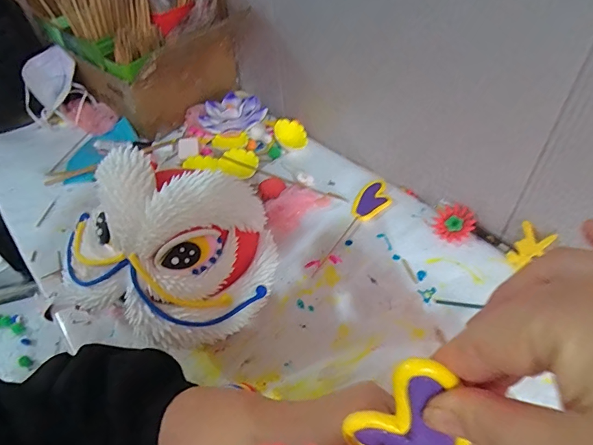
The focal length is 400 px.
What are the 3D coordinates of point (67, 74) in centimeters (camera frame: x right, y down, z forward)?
(-39.3, -25.3, 68.4)

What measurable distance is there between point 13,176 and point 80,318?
1.056ft

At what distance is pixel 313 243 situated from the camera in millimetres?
501

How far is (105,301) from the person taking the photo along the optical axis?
385 mm

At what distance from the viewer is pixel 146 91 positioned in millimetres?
612

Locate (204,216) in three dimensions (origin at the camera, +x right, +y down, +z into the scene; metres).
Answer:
(-0.083, -0.005, 0.363)

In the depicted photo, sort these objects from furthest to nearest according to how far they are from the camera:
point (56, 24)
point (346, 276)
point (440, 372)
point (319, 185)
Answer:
point (56, 24) → point (319, 185) → point (346, 276) → point (440, 372)

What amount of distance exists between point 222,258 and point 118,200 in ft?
0.354

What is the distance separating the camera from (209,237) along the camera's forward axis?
1.237 feet

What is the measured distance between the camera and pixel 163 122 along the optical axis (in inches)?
25.70

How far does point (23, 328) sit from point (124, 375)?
64.3 centimetres

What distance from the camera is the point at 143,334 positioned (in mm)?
368

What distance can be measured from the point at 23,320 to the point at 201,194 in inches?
24.22

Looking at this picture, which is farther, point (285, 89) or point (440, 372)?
point (285, 89)

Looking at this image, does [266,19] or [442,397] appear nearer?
[442,397]

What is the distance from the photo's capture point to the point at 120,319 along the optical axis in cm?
44.1

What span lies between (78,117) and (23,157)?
11.3cm

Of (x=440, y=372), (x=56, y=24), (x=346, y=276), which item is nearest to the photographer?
(x=440, y=372)

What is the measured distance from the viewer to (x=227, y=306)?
384mm

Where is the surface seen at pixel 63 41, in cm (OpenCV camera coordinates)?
(-39.2, -30.5, 67.4)

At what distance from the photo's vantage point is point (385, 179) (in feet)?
1.897

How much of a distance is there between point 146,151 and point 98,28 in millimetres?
220

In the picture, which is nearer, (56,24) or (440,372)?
(440,372)
